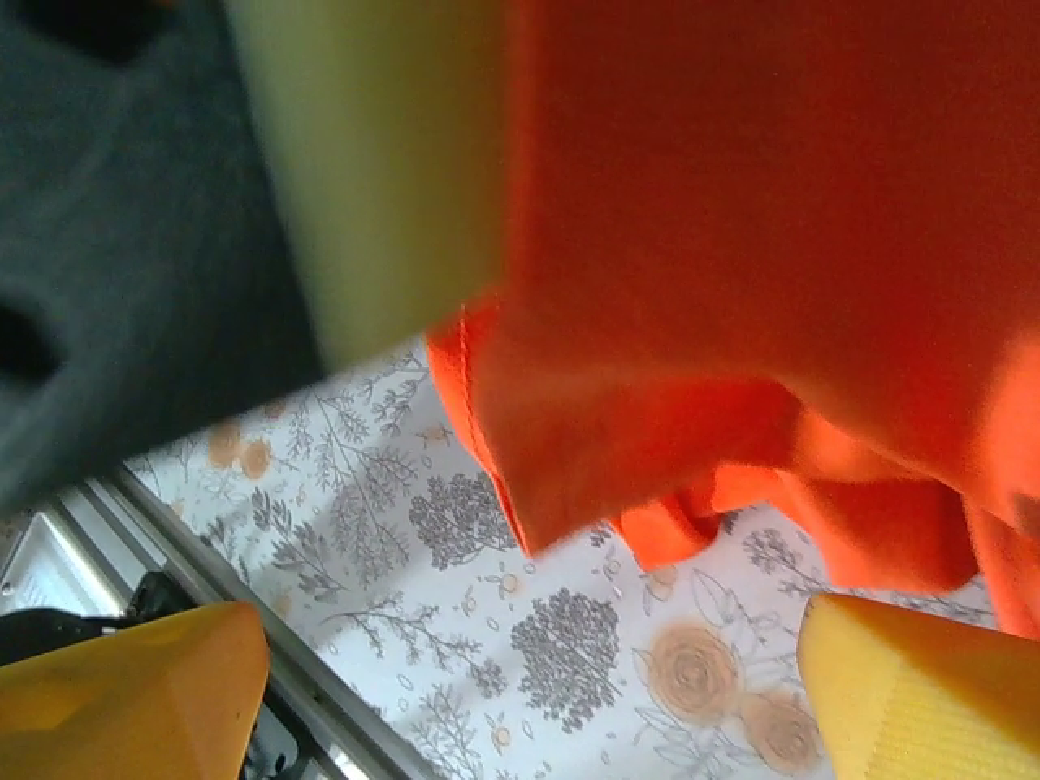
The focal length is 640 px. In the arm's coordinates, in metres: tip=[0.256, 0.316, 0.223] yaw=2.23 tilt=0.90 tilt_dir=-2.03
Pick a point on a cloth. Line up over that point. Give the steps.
Cloth: pixel (153, 312)
Where the gripper would land: (772, 616)
Gap right in the picture: about 0.020 m (measured in the arm's xy plane; from this camera angle, the point appears left of the landing spot)
Gap up in the picture: about 0.016 m
Picture right, in the arm's axes = (cos(yaw), sin(yaw)) = (cos(2.23), sin(2.23)) = (-0.612, 0.790)
Picture up, in the arm's axes = (-sin(yaw), cos(yaw)) = (-0.790, -0.612)
Move = gap right * picture right + gap up * picture up = 0.020 * (-0.612, 0.790) + 0.016 * (-0.790, -0.612) = (-0.025, 0.006) m
Goal = tip + move = (0.256, 0.316) + (-0.025, 0.006) = (0.231, 0.322) m
Distance to move = sqrt((-0.025)^2 + 0.006^2) = 0.026 m
Lined up before moving (within 0.02 m)? 0.026 >= 0.02, so no
